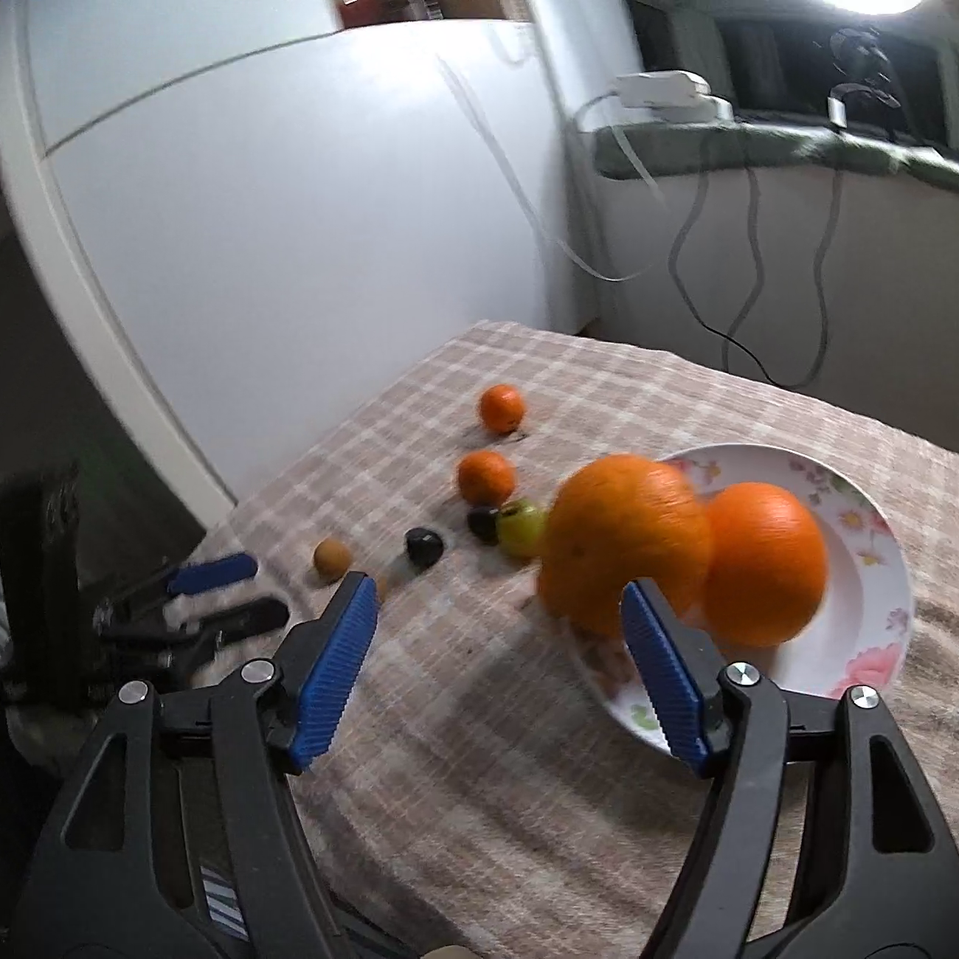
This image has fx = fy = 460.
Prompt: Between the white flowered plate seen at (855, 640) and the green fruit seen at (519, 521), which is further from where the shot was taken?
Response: green fruit

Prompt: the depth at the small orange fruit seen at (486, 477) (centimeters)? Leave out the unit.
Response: 28.8

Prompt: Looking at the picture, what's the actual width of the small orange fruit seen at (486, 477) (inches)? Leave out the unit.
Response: 1.5

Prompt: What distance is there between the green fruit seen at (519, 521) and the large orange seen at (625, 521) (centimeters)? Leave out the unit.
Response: 11.1

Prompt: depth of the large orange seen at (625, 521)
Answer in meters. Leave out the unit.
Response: 0.151

